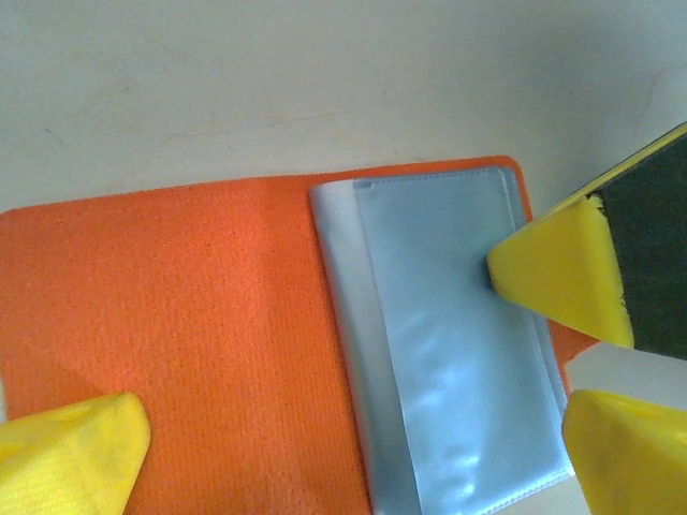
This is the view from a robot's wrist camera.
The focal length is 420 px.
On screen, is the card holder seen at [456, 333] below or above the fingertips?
above

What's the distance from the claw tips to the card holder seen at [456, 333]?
~4.4cm

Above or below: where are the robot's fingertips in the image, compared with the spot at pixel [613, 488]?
above

